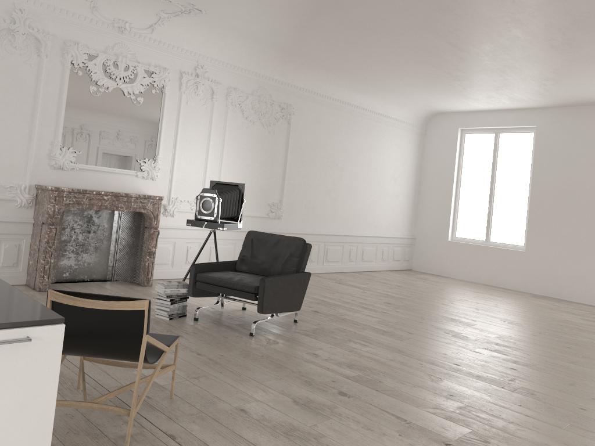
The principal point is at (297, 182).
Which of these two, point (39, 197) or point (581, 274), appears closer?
point (39, 197)

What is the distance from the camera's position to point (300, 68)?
9.21 m

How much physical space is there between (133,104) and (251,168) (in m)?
2.34

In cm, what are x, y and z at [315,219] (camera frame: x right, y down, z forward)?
(34, 73, 995)

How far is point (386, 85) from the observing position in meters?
10.1

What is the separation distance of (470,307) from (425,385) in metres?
4.23

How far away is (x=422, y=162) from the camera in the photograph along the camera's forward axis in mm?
12549

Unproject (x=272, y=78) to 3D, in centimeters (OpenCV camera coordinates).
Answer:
(-43, -181, 898)

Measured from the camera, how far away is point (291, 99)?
30.7ft

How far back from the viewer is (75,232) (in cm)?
682

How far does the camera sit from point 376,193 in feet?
37.1

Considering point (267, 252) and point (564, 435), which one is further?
point (267, 252)

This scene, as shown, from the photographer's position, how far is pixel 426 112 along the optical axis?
39.9 feet

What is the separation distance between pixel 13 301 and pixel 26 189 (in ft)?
16.0

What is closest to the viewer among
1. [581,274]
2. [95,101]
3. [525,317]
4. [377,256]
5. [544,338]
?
[544,338]

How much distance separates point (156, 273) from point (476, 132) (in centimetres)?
789

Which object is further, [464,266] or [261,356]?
[464,266]

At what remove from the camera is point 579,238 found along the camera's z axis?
993 centimetres

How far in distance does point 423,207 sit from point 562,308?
4.11 meters

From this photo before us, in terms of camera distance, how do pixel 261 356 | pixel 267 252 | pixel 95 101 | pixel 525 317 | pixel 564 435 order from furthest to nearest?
1. pixel 525 317
2. pixel 95 101
3. pixel 267 252
4. pixel 261 356
5. pixel 564 435

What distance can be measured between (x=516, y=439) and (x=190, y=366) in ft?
7.75

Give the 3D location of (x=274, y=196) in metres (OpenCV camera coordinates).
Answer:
(-0.41, 0.26, 9.18)

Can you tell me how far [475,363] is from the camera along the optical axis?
4.93 m
